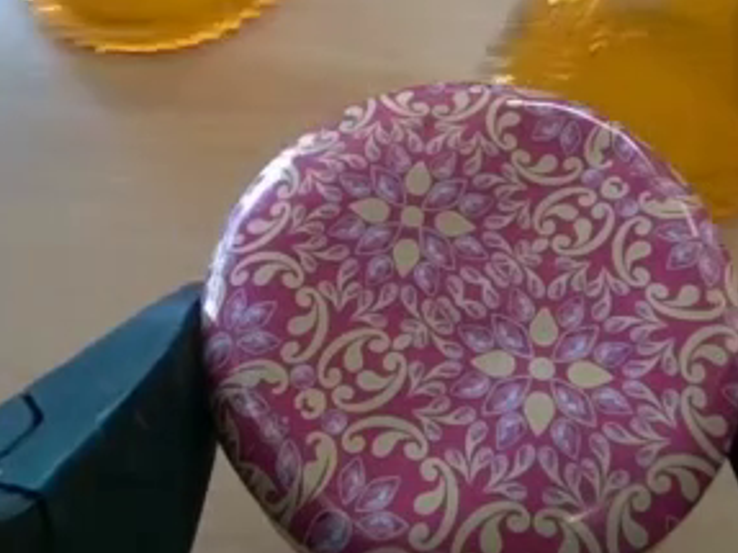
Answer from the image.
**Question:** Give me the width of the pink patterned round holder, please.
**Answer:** Approx. 57 mm.

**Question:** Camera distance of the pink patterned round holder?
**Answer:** Approx. 88 mm.

